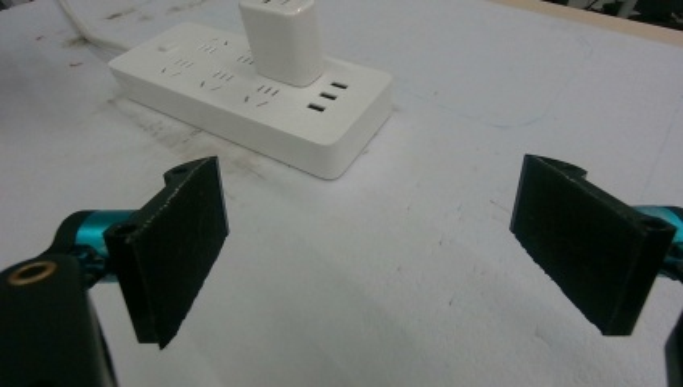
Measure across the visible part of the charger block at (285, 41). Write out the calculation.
Actual span ≈ 4.7 cm
Endpoints: (250, 45), (319, 39)
Apparent span = sqrt((319 - 250)^2 + (45 - 39)^2) = 69 px
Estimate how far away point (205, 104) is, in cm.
23.5
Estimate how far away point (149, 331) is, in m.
0.068
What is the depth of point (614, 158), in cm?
22.2
